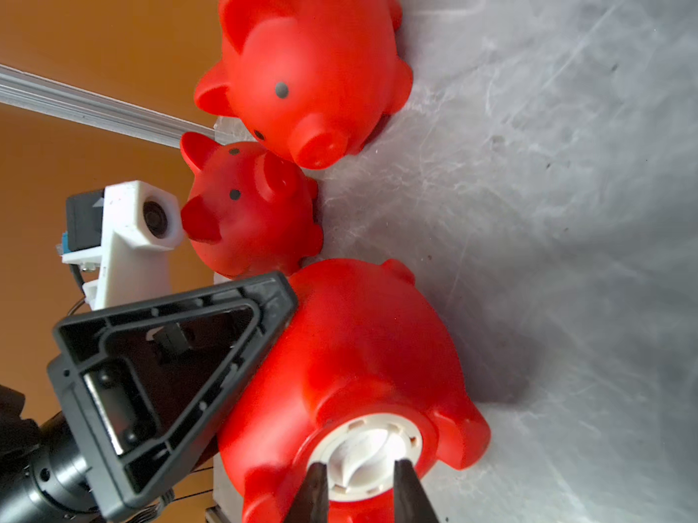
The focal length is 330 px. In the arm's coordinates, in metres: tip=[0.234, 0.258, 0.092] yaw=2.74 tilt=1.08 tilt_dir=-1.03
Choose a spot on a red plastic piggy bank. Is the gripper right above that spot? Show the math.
Red plastic piggy bank: at (309, 75)
Spot straight below the gripper: (474, 446)
Offset right in the picture ≈ -0.064 m
Offset up in the picture ≈ 0.156 m
Picture right, in the arm's axes = (cos(yaw), sin(yaw)) = (cos(2.74), sin(2.74)) = (-0.920, 0.391)
Picture up, in the arm's axes = (-sin(yaw), cos(yaw)) = (-0.391, -0.920)
Move = offset right * picture right + offset up * picture up = -0.064 * (-0.920, 0.391) + 0.156 * (-0.391, -0.920) = (-0.002, -0.169) m
Goal = tip + move = (0.234, 0.258) + (-0.002, -0.169) = (0.232, 0.089) m
Length of the move = sqrt((-0.002)^2 + (-0.169)^2) = 0.169 m
Lined up (within 0.02 m)? 0.169 >= 0.02, so no
